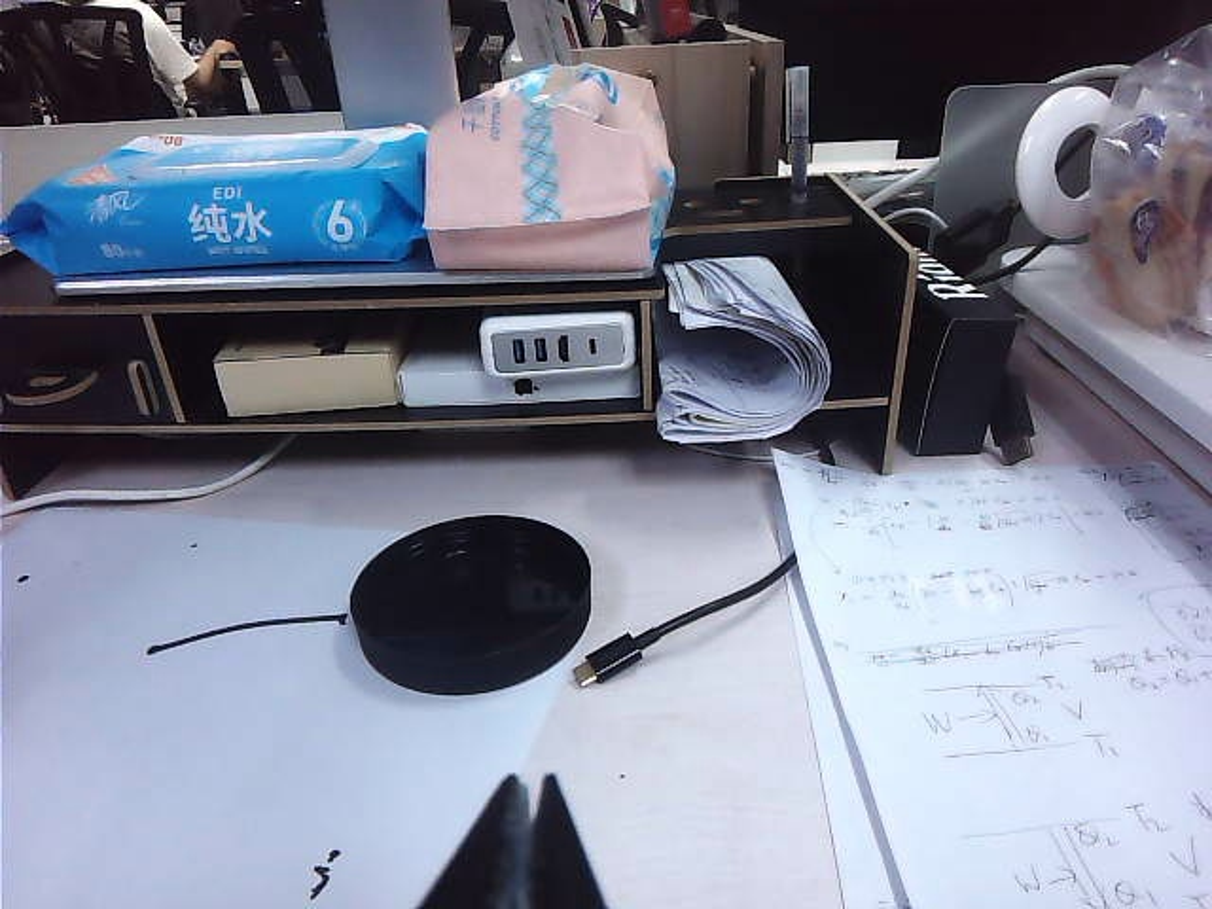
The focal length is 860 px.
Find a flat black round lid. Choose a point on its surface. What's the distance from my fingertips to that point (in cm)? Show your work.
Where the fingertips would meet: at (536, 786), depth ≈ 9.6 cm
Flat black round lid: at (470, 603), depth ≈ 36.7 cm
Ahead = object depth − fingertip depth = 36.7 − 9.6 = 27.1 cm
Right of the fingertips ≈ -5.3 cm
Down from the fingertips ≈ 2.7 cm
Total distance = √(ahead² + right² + down²) = √(27.1² + (-5.3)² + 2.7²) = 27.7 cm
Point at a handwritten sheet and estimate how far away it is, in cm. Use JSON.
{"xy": [1023, 663], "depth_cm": 33.1}
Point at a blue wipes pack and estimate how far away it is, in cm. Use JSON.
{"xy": [218, 199], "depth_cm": 40.9}
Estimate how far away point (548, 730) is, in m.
0.312
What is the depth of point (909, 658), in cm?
33.6
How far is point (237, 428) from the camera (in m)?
0.450
